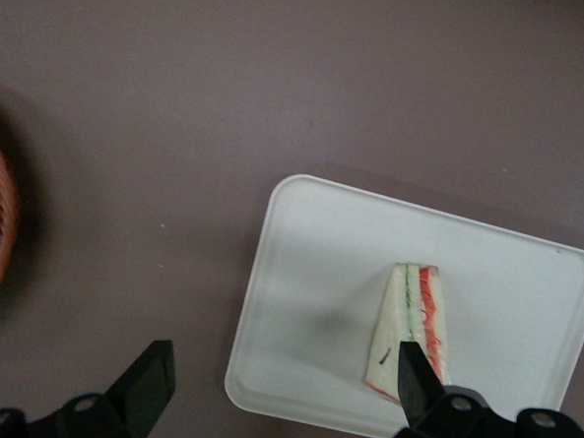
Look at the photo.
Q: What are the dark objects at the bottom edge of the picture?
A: The gripper's black fingers.
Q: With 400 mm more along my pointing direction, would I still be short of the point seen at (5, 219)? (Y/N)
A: N
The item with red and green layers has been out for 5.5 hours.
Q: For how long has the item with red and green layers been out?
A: 5.5 hours.
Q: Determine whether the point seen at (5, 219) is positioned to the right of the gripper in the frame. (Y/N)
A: N
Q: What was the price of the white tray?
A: The photo cannot tell.
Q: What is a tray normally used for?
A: A tray is normally used for carrying or serving food and other items.
